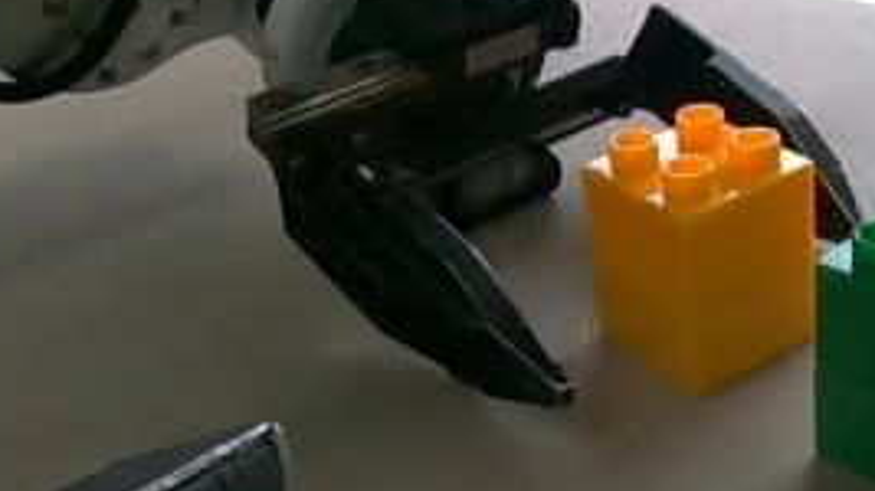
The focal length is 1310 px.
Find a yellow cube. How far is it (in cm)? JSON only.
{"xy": [699, 204], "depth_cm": 24.1}
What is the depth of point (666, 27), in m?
0.316
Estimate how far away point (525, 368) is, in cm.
25.5
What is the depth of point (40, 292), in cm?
32.6
